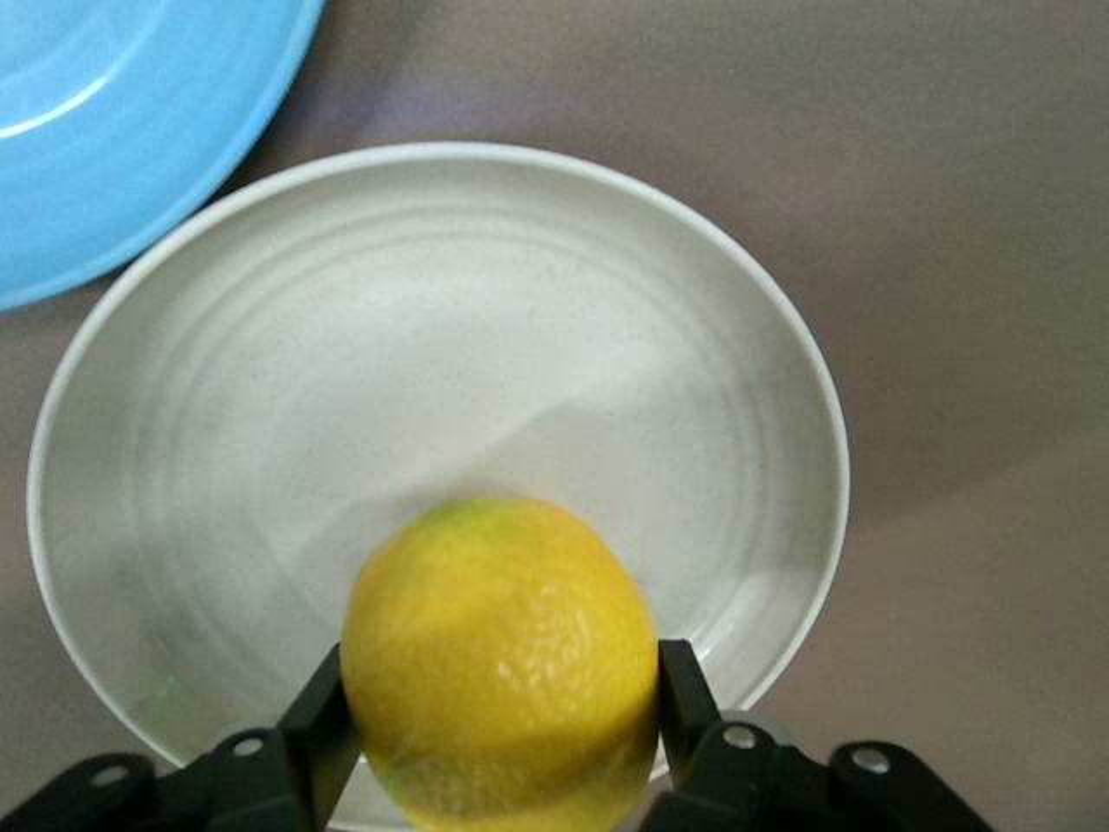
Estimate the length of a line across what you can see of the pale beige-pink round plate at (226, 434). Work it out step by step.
True size ~ 19.3 cm
Opposite edges: (28, 479), (837, 402)
Size in the image = sqrt((837 - 28)**2 + (479 - 402)**2) = 813 px
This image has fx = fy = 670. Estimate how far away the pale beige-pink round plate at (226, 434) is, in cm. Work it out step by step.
Depth = focal length * true size / size in the image = 670 * 19.3 / 813 = 15.9 cm
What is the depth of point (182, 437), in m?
0.169
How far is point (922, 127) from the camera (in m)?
0.158
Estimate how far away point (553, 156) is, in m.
0.141
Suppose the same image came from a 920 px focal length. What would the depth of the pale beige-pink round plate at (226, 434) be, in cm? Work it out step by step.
Depth = focal length * true size / size in the image = 920 * 19.3 / 813 = 21.8 cm
